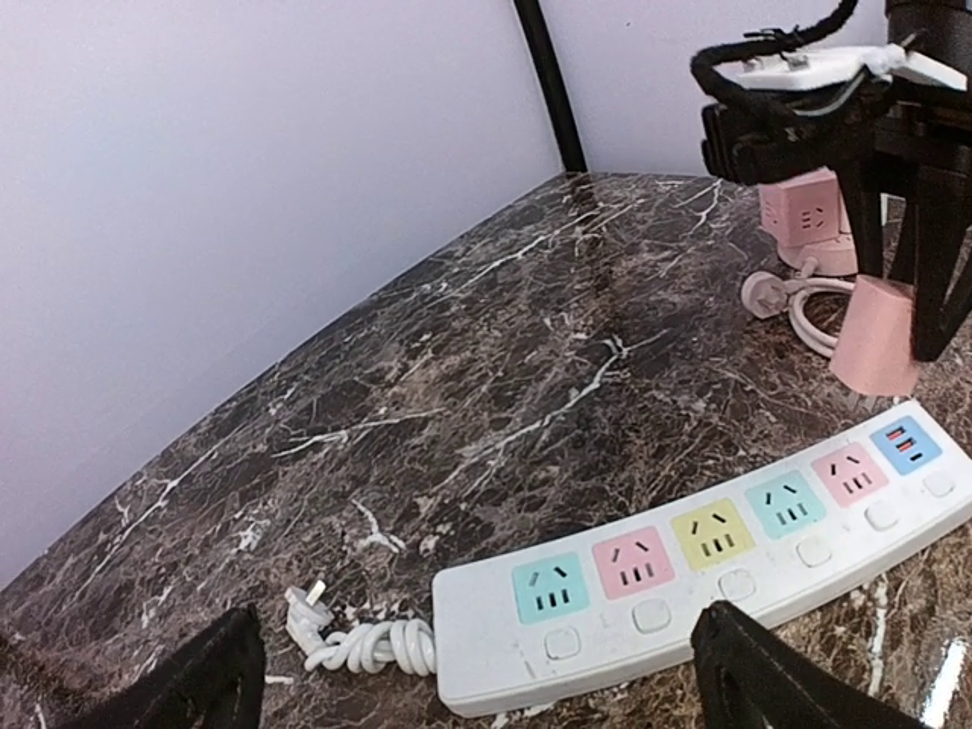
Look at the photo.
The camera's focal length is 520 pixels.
(1) Horizontally speaking, does the plug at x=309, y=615 need to move left or right to be in the middle of the image? Answer in JSON.
Solution: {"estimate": "right"}
(2) Which way — left or right — should the gripper slide to line up with the white power strip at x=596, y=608? Answer in JSON.
Solution: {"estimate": "right"}
